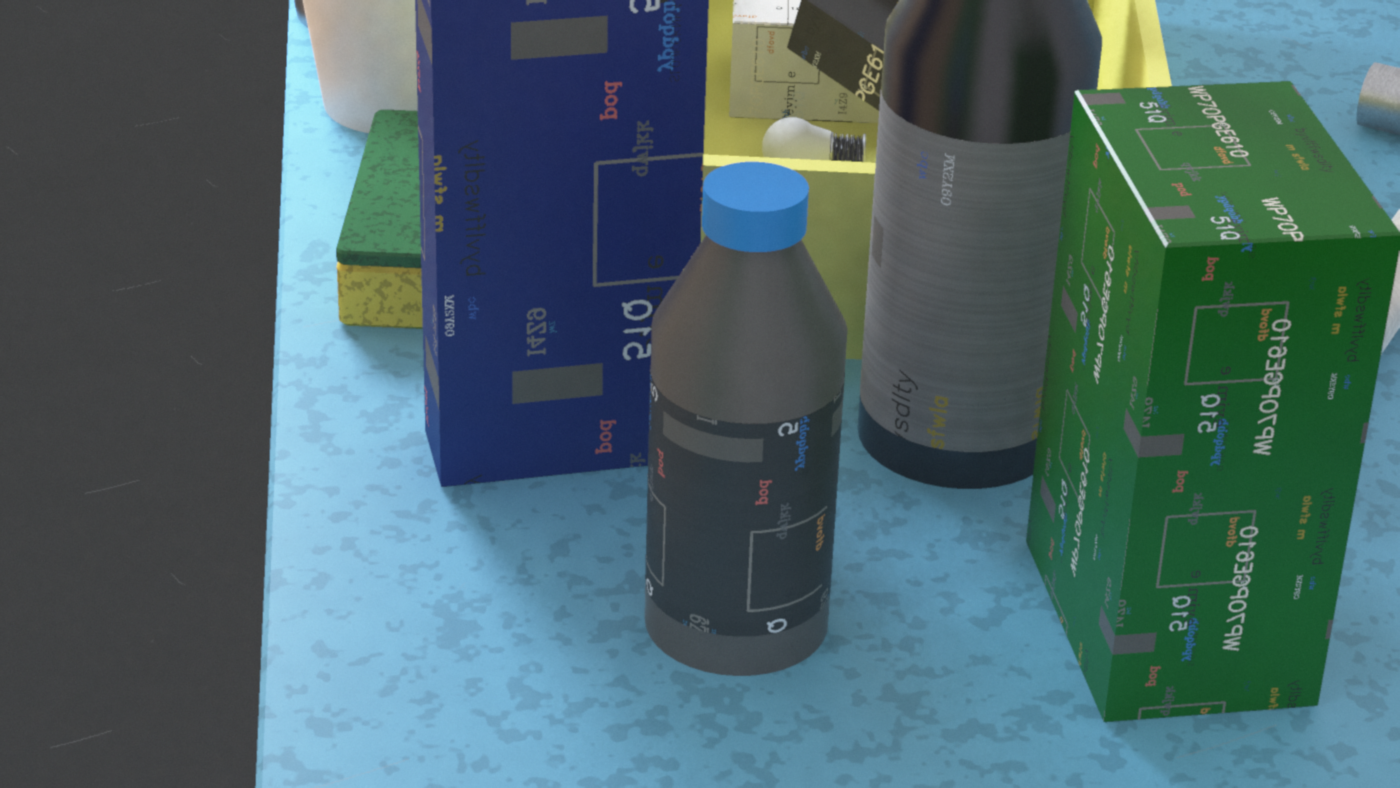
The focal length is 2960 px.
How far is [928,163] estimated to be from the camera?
0.928 meters

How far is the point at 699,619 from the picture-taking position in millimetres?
889

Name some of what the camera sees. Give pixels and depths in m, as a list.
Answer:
- box (1205, 395): 0.824 m

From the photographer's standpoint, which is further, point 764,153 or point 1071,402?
point 764,153

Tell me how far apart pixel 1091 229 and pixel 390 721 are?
9.92 inches

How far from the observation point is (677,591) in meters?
0.889

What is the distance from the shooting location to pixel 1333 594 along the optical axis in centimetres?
87.0

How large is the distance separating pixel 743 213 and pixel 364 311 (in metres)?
0.266

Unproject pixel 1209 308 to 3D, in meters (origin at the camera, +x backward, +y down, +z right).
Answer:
(-0.808, -0.023, 0.139)

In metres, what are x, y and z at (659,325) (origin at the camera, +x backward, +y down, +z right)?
(-0.858, -0.020, -0.012)

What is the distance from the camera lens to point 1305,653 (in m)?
0.880

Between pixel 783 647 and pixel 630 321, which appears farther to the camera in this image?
pixel 630 321

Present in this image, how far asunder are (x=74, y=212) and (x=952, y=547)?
5.806 ft

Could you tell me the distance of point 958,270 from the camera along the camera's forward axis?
0.943m

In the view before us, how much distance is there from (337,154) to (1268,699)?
0.465 meters

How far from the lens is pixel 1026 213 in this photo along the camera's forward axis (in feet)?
3.060

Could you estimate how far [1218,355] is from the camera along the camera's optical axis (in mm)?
817

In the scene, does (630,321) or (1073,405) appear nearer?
(1073,405)
